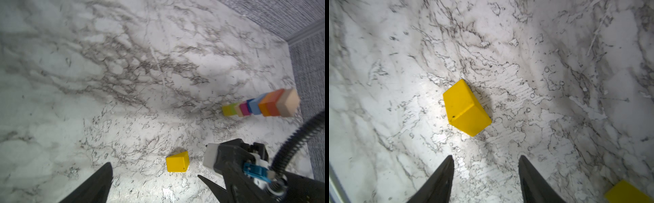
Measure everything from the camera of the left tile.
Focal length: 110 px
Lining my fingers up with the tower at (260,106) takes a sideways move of 19.9 cm right.
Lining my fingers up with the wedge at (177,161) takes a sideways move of 2.4 cm right.
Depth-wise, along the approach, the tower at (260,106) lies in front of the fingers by 14.9 cm.
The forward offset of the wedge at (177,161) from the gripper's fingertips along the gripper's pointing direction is 10.4 cm.
